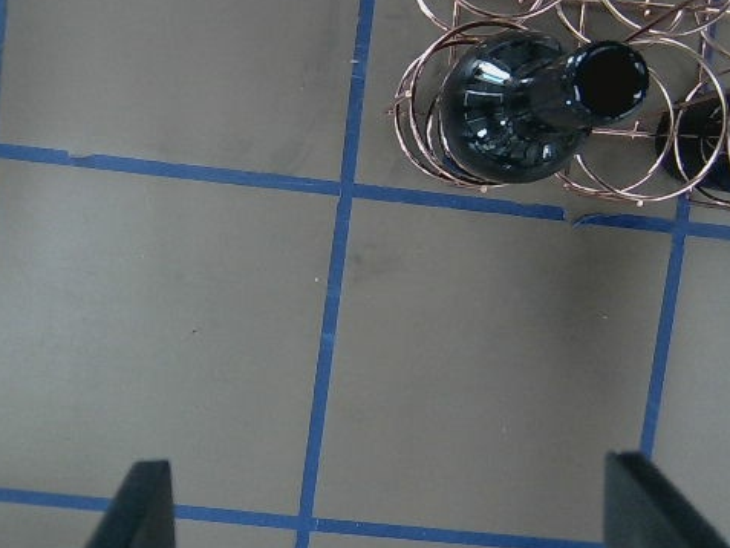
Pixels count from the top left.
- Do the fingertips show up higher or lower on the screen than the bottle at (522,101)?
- Lower.
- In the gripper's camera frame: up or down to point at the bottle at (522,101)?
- Up.
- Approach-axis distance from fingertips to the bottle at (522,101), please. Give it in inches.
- 5.5 inches.
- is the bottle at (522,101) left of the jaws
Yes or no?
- No.
